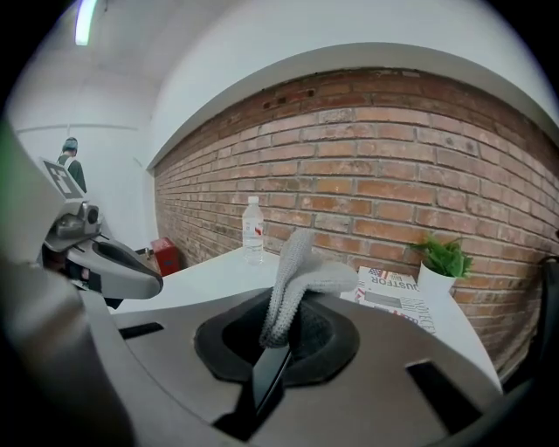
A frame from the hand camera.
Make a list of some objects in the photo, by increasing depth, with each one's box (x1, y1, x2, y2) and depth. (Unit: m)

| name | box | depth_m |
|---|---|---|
| clear plastic bottle | [242, 196, 264, 265] | 0.396 |
| red box | [151, 237, 180, 277] | 0.962 |

